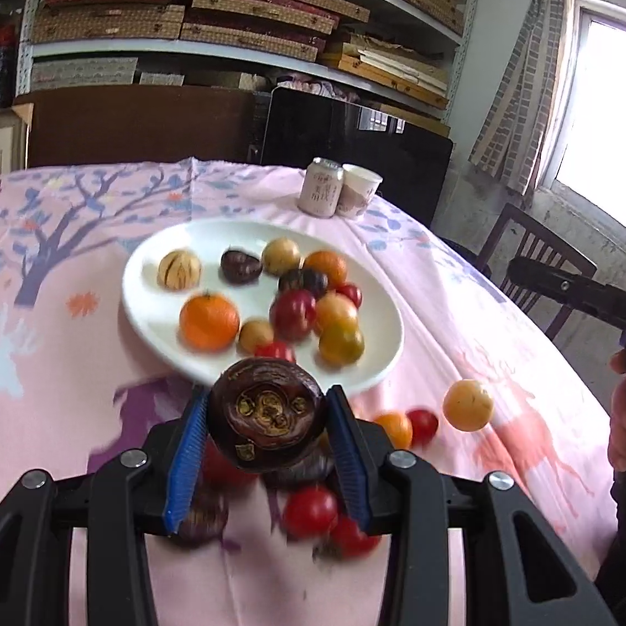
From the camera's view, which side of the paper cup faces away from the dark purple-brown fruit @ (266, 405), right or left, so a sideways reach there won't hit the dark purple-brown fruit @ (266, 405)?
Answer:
Right
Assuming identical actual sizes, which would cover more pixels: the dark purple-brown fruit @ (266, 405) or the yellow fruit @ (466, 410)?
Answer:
The dark purple-brown fruit
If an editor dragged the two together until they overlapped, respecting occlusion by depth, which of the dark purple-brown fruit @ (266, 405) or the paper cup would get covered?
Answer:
The paper cup
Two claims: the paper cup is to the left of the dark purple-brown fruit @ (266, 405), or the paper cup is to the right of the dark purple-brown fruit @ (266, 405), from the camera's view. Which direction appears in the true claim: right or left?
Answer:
Right
